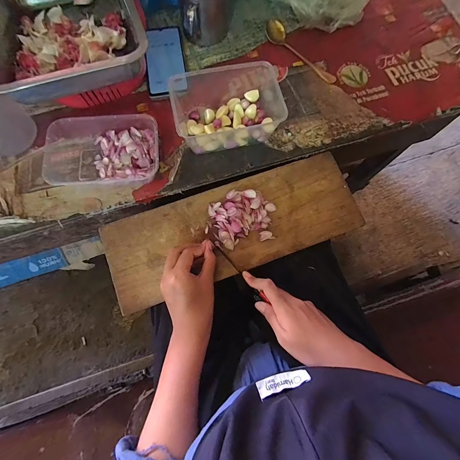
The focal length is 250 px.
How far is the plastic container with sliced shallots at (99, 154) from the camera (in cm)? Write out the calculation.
Opposite edges: (43, 151), (158, 148)
Physical size parallel to the image plane ≈ 19.0 cm
Size in pixels = √((158 − 43)² + (151 − 148)²) = 115 px
Depth = focal length × physical size ÷ size in pixels = 250 × 19.0 ÷ 115 = 41.3 cm
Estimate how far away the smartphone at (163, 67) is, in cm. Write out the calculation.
Opposite edges: (163, 28), (168, 96)
Physical size parallel to the image plane ≈ 13.2 cm
Size in pixels = √((168 − 163)² + (96 − 28)²) = 68 px
Depth = focal length × physical size ÷ size in pixels = 250 × 13.2 ÷ 68 = 48.5 cm
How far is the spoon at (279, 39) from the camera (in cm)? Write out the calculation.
Opposite edges: (267, 22), (331, 84)
Physical size parallel to the image plane ≈ 17.5 cm
Size in pixels = √((331 − 267)² + (84 − 22)²) = 89 px
Depth = focal length × physical size ÷ size in pixels = 250 × 17.5 ÷ 89 = 49.2 cm
